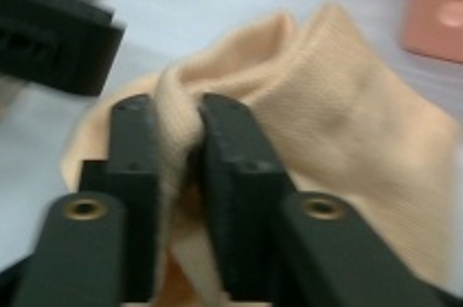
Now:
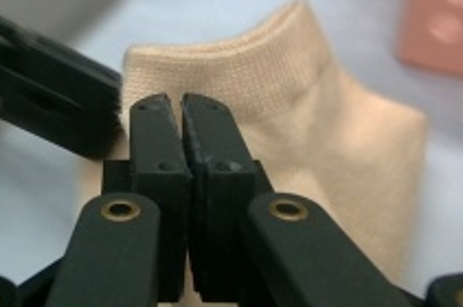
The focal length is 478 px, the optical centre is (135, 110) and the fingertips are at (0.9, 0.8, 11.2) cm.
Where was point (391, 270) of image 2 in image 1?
[427, 269]
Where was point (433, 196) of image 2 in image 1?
out of view
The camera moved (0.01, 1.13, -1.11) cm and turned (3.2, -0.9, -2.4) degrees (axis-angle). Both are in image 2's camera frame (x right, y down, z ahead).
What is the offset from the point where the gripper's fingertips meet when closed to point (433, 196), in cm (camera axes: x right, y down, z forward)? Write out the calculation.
In image 1: out of view, so can't triangulate
Depth ≈ 14.5 cm
Right of the camera = (x - centre x) · depth / focal length = (433 - 135) · 14.5 / 478 = 9.0 cm
Down from the camera = (y - centre y) · depth / focal length = (196 - 110) · 14.5 / 478 = 2.6 cm
Offset = (right, down, depth) - fingertips = (9.0, 2.6, 14.5) - (0.9, 0.8, 11.2) = (8.1, 1.8, 3.3) cm
Would closing now pinch that exact spot? no
